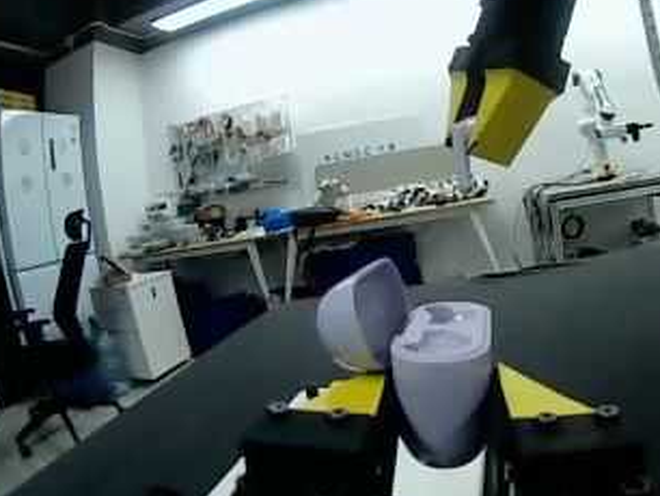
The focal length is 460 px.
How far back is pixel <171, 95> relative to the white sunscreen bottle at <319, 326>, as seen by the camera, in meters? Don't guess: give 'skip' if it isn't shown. skip
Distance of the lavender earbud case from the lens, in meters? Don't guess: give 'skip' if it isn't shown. 0.09 m.
